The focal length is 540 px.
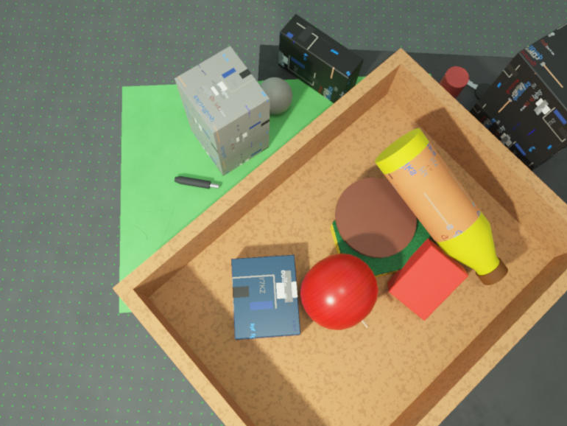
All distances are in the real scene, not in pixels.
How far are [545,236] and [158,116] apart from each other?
1.537 feet

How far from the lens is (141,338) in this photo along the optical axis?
4.200 ft

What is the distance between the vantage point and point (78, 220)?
135.1 cm

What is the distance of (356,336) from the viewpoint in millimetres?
585

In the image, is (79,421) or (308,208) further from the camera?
(79,421)

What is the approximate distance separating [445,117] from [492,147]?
0.06 meters

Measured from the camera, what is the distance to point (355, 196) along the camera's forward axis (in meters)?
0.59

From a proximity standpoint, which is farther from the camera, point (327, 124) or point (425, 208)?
point (327, 124)

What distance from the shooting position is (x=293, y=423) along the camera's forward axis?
0.56 m

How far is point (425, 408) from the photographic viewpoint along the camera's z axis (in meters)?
0.51

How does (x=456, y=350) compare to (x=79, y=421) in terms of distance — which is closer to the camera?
(x=456, y=350)

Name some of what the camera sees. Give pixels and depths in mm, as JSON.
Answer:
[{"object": "box", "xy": [226, 109], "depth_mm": 515}, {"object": "bottle", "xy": [442, 204], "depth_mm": 527}, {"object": "cylinder", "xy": [454, 80], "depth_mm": 639}]

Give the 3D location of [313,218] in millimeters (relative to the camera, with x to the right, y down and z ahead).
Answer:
(34, 6, 618)

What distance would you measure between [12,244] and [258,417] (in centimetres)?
101.6

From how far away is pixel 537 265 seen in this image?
61.2 cm

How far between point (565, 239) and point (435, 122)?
0.19 metres

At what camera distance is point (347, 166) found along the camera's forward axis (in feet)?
2.09

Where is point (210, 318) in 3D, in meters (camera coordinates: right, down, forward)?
(-0.080, 0.115, 0.585)
